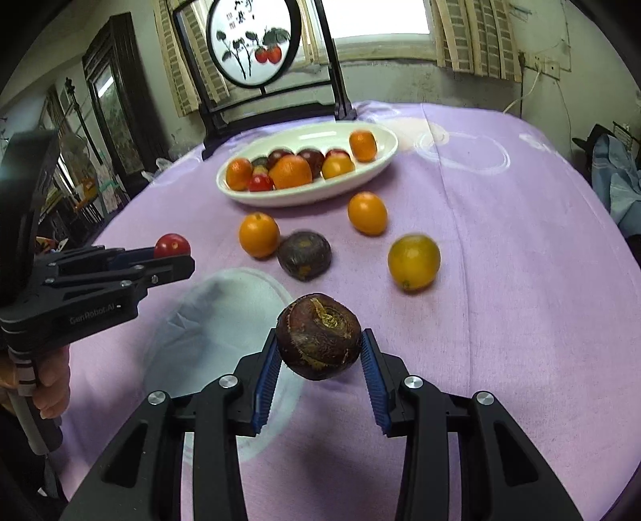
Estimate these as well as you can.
**Planning a pinch grasp on the dark wrinkled passion fruit: how wide is it?
[1] 8.3 cm [2] 1.9 cm [3] 4.0 cm**
[3]

**How far does the camera sit from the dark wrinkled passion fruit?
[1] 21.6 cm [2] 2.3 cm [3] 10.3 cm [4] 4.9 cm**
[3]

